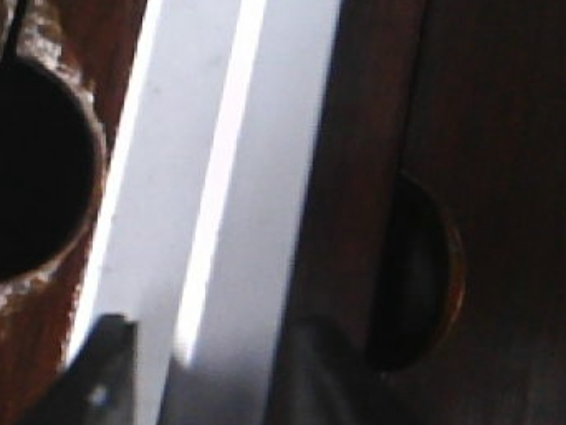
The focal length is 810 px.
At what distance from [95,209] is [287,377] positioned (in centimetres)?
5.1

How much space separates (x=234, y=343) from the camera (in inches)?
4.14

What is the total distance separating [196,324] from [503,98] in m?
0.11

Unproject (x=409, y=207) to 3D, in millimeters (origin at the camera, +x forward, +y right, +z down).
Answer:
(175, 26, -1)

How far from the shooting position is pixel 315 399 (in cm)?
9.5

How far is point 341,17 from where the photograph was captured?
165mm

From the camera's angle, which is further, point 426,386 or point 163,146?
point 426,386

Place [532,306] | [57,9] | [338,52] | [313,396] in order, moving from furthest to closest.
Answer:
[532,306]
[338,52]
[57,9]
[313,396]

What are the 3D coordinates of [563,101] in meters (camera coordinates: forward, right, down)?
(0.192, 0.064, -0.026)

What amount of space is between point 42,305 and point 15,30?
4.8cm

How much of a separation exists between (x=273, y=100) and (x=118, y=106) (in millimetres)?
48

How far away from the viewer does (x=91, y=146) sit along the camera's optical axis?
14.4cm

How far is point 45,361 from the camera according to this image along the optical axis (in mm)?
138

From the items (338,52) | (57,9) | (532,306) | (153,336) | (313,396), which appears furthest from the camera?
(532,306)

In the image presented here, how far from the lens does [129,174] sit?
0.12 metres

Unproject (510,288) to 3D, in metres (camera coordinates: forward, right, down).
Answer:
(0.184, 0.049, 0.016)

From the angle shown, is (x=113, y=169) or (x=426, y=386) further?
(x=426, y=386)

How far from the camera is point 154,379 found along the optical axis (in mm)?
115

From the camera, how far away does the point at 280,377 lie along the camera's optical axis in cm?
11.7

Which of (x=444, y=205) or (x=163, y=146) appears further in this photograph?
(x=444, y=205)

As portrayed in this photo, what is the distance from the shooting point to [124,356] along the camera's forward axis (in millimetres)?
100

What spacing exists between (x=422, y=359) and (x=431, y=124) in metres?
0.05

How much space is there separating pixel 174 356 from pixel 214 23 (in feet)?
0.18
